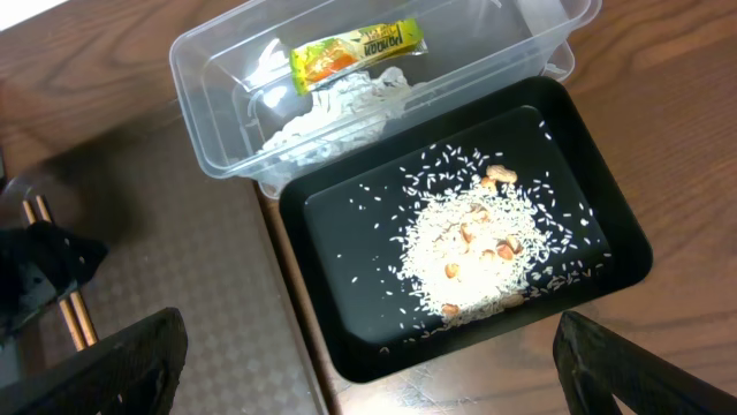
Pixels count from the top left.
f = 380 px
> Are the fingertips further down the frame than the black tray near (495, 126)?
yes
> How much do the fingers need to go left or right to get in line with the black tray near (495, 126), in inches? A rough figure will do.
right: 5 inches
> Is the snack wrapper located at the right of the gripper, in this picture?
no
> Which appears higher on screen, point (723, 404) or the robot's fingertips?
the robot's fingertips
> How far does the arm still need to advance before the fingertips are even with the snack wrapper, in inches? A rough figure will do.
13 inches
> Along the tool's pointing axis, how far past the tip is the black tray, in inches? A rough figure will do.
11 inches
